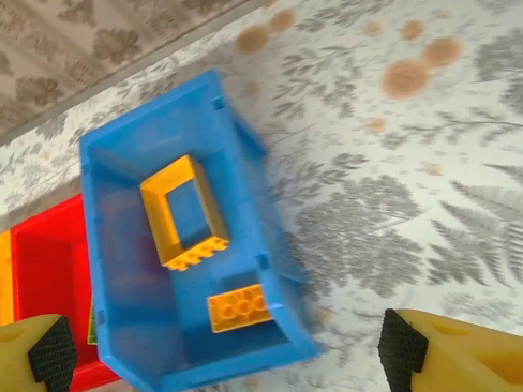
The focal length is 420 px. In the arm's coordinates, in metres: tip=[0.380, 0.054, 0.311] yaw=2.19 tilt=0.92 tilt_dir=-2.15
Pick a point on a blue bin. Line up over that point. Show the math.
Blue bin: at (123, 268)
Spot straight below the gripper: (380, 337)
Offset right in the image ≈ -0.198 m
Offset up in the image ≈ 0.061 m
Image right, in the arm's axes = (cos(yaw), sin(yaw)) = (cos(2.19), sin(2.19)) = (-0.580, 0.814)
Image up, in the arm's axes = (-sin(yaw), cos(yaw)) = (-0.814, -0.580)
Move = offset right * image right + offset up * image up = -0.198 * (-0.580, 0.814) + 0.061 * (-0.814, -0.580) = (0.065, -0.197) m
Goal = tip + move = (0.380, 0.054) + (0.065, -0.197) = (0.445, -0.143) m
Distance to move = sqrt(0.065^2 + (-0.197)^2) = 0.207 m
Lined up before moving (within 0.02 m)? 0.207 >= 0.02, so no
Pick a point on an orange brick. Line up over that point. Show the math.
Orange brick: at (238, 307)
Spot straight below the gripper: (380, 337)
Offset right in the image ≈ -0.115 m
Offset up in the image ≈ 0.029 m
Image right, in the arm's axes = (cos(yaw), sin(yaw)) = (cos(2.19), sin(2.19)) = (-0.580, 0.814)
Image up, in the arm's axes = (-sin(yaw), cos(yaw)) = (-0.814, -0.580)
Move = offset right * image right + offset up * image up = -0.115 * (-0.580, 0.814) + 0.029 * (-0.814, -0.580) = (0.043, -0.110) m
Goal = tip + move = (0.380, 0.054) + (0.043, -0.110) = (0.423, -0.056) m
Distance to move = sqrt(0.043^2 + (-0.110)^2) = 0.118 m
Lined up before moving (within 0.02 m)? 0.118 >= 0.02, so no
